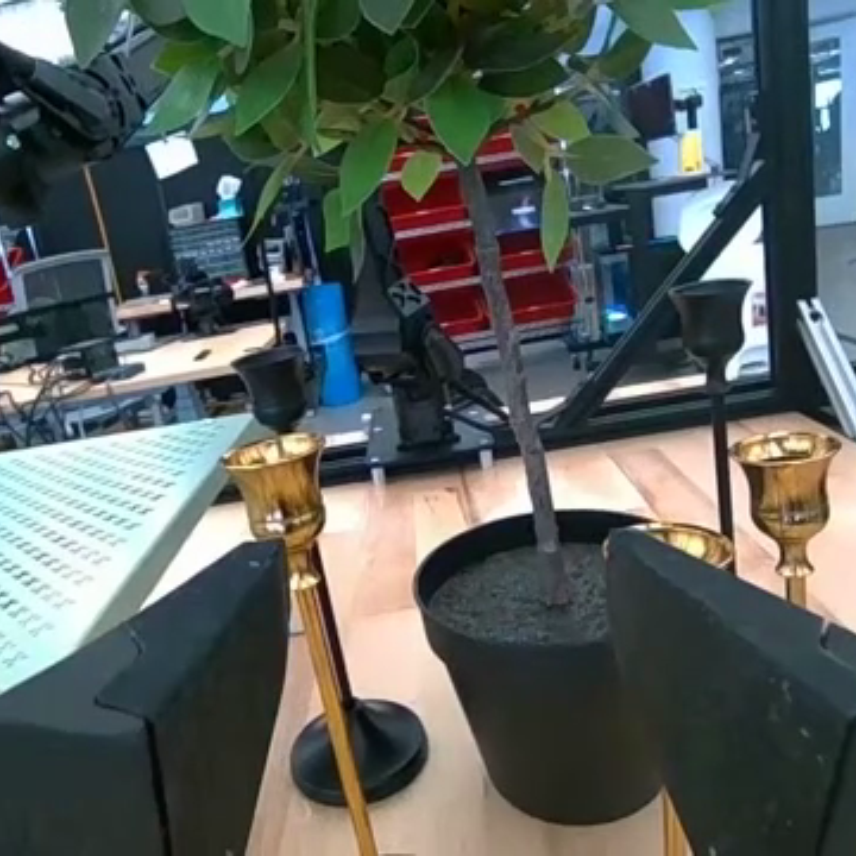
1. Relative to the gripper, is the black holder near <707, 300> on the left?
Nope
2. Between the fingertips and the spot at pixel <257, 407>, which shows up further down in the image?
In the image, the fingertips appear further down.
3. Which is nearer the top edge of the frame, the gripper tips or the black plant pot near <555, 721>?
The gripper tips are closer to the top edge than the black plant pot near <555, 721>.
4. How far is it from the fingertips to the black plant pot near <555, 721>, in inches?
It's 8.2in.
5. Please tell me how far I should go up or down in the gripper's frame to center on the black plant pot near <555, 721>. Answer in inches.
You'd move 5.7in down.
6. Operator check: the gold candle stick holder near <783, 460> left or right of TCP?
My answer: right.
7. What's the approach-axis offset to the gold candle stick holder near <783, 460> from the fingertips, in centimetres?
Something like 13.1cm.
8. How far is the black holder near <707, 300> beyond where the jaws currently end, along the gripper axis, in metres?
0.215m more.
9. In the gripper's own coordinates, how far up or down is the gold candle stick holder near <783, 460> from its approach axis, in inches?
It's 1.4in down in the gripper's frame.
